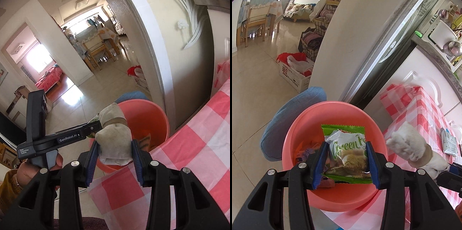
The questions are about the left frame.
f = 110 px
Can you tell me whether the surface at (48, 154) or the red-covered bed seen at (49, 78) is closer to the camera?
surface at (48, 154)
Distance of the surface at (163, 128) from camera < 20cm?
No
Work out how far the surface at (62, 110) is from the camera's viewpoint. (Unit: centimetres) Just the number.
182.3
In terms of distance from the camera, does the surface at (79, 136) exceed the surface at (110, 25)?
No
